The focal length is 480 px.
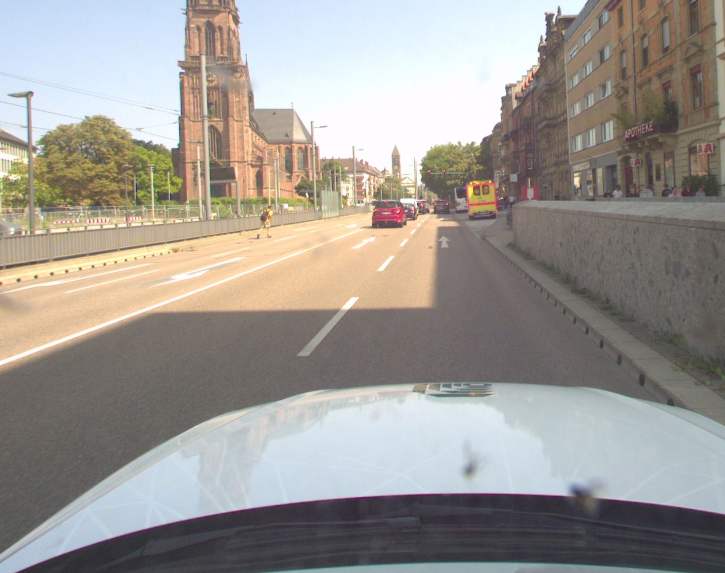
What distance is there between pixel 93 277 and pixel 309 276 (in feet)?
20.6

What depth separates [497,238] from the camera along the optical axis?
17296 millimetres

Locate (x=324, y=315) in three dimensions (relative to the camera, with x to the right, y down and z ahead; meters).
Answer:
(-0.48, 0.36, 7.11)

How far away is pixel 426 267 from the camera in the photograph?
1142 cm

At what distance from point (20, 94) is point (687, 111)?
27.5 m

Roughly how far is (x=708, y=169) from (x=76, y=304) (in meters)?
24.6

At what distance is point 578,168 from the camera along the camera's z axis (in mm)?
42385

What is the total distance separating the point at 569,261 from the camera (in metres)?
8.03

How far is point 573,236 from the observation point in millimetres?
7500

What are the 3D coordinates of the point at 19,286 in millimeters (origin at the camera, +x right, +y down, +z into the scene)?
(-7754, -168, 12941)

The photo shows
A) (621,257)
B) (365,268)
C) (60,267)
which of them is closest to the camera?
(621,257)

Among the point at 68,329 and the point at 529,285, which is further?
the point at 529,285

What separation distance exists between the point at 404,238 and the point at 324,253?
20.1 ft

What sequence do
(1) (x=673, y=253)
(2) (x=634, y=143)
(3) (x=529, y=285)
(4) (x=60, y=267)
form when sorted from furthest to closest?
(2) (x=634, y=143), (4) (x=60, y=267), (3) (x=529, y=285), (1) (x=673, y=253)

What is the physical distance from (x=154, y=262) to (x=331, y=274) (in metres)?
8.11

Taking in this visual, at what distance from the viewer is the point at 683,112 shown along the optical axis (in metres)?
22.2

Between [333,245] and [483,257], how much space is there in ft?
22.0

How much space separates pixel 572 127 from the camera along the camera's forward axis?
142ft

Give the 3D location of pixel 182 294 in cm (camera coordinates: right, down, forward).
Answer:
(-305, 6, 931)

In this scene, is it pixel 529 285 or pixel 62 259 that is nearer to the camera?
pixel 529 285

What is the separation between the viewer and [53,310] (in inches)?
345

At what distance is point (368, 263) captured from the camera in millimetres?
12635

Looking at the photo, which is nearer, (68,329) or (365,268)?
(68,329)
